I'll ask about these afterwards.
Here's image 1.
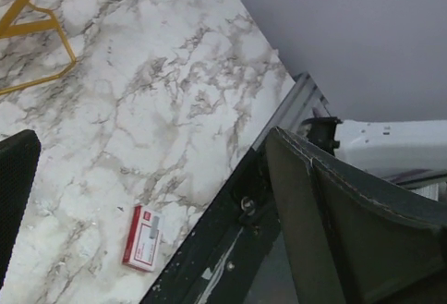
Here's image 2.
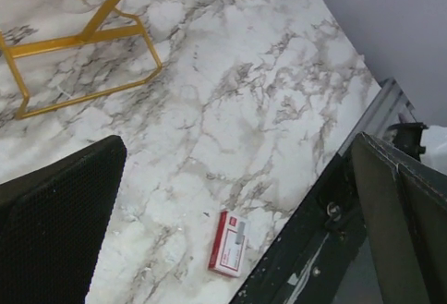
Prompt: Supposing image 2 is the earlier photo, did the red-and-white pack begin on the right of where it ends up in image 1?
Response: Yes

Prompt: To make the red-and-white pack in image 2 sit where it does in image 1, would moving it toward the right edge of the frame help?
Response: No

